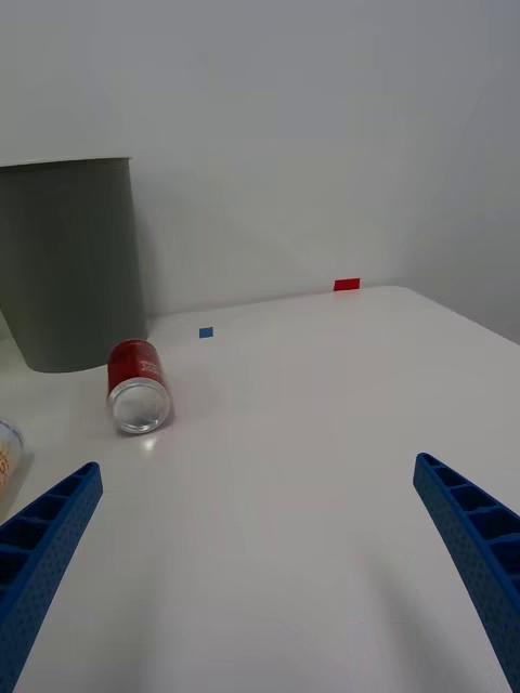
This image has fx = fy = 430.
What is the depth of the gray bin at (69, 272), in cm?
47.7
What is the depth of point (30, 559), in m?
0.101
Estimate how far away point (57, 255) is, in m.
0.450
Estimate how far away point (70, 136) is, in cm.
56.3
